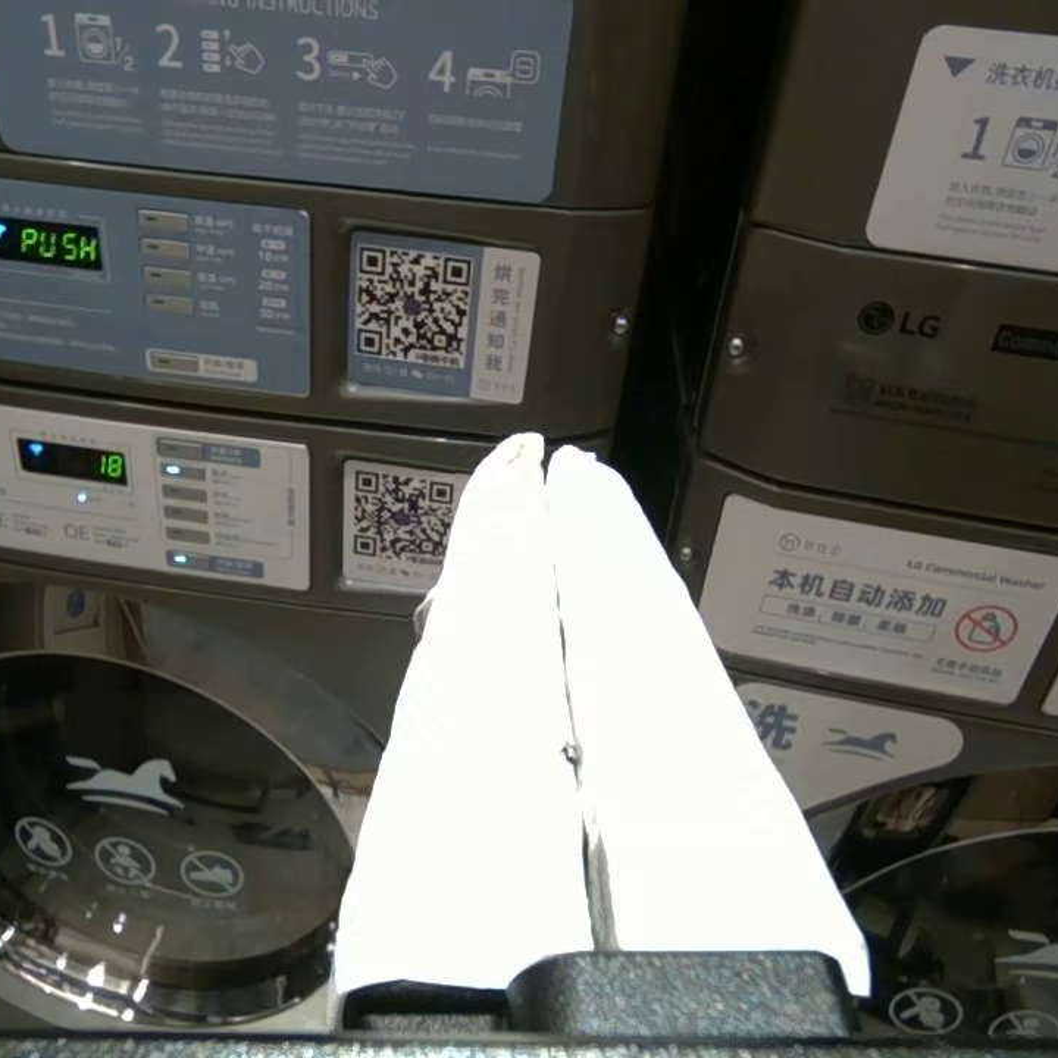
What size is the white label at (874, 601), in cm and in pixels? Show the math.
True span ≈ 19.2 cm
Edges: (708, 570), (1046, 635)
Span in pixels = √((1046 − 708)² + (635 − 570)²) = 344 px
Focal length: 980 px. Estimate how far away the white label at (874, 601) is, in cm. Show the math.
Distance = focal length × true span ÷ span in pixels = 980 × 19.2 ÷ 344 = 54.7 cm
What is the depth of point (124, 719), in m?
0.733
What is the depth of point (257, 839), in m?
0.780
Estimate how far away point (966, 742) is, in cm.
59.9
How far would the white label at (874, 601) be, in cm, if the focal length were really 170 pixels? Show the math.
Distance = focal length × true span ÷ span in pixels = 170 × 19.2 ÷ 344 = 9.5 cm
